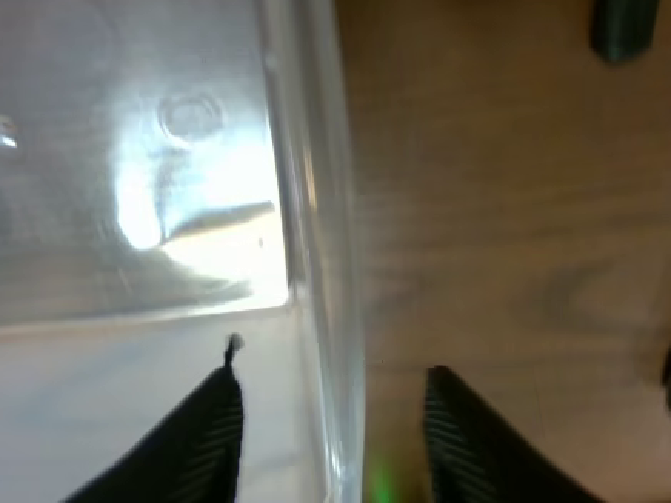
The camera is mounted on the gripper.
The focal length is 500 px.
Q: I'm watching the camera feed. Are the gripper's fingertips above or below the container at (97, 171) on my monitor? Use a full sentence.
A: The gripper's fingertips appear below the container at (97, 171) in the frame.
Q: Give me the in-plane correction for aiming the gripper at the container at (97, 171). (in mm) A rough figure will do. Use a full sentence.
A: Lining the jaws up with the container requires a translation of 78 millimeters to the left and 18 millimeters up.
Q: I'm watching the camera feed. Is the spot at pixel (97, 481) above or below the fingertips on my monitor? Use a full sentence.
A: In the photo, the spot at pixel (97, 481) is below the fingertips.
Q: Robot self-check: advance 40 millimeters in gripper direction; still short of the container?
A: Yes
